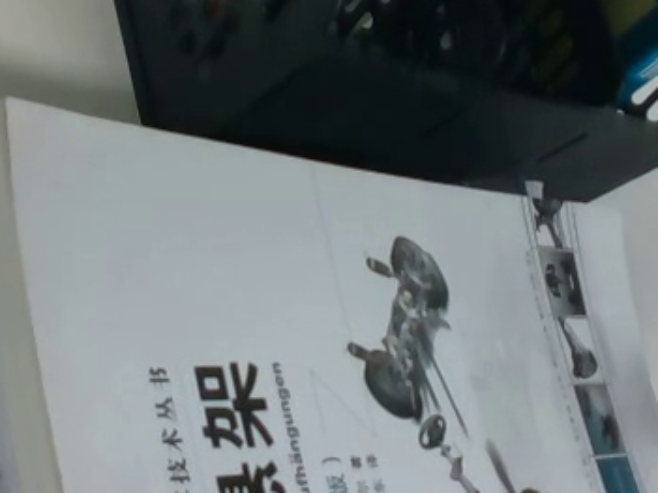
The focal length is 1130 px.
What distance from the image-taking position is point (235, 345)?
0.982 feet

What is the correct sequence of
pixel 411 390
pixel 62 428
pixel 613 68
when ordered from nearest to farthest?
pixel 62 428 < pixel 411 390 < pixel 613 68

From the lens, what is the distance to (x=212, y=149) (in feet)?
1.06

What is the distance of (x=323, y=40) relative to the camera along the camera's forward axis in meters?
0.34

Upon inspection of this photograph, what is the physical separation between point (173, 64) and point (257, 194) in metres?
0.09

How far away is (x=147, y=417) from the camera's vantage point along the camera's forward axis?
0.27 meters

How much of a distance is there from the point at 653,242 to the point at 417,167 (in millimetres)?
247

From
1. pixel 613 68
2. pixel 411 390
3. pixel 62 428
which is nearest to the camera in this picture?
pixel 62 428

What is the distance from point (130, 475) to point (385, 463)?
0.286 feet

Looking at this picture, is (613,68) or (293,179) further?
(613,68)

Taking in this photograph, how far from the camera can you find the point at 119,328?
0.902 ft

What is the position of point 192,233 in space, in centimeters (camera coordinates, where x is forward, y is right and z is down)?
(30.5, -3.7, -0.4)

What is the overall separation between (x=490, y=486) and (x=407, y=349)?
0.05m

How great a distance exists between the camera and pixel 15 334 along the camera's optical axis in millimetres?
262

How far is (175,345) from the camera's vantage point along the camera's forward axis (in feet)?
0.94

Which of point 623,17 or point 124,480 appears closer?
point 124,480

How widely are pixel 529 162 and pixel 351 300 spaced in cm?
16.2

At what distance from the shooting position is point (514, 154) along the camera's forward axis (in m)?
0.46

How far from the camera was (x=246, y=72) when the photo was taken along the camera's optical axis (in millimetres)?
366

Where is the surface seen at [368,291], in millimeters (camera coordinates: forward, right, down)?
(348, 12, 14)

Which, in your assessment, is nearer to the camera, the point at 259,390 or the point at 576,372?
the point at 259,390

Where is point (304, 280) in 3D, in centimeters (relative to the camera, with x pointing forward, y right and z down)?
(32.9, -0.7, 1.0)

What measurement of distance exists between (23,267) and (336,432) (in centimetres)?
10.0
